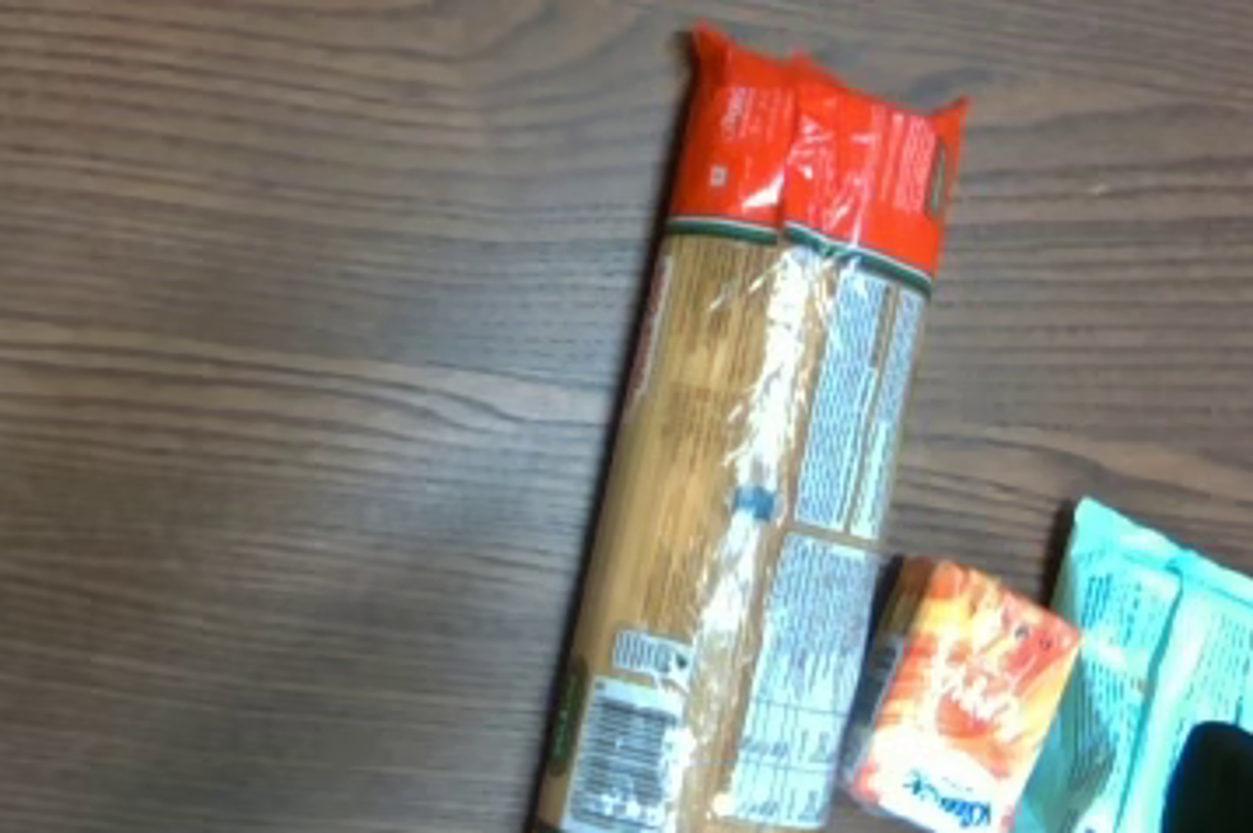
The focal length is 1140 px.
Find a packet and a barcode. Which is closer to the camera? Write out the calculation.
Packet: pixel (1188, 628), depth ≈ 34.8 cm
Barcode: pixel (621, 782), depth ≈ 31.6 cm
Compare the depths: 31.6 < 34.8
Closer: barcode
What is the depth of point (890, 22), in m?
0.38
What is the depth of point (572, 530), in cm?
35.1
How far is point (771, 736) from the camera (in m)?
0.32
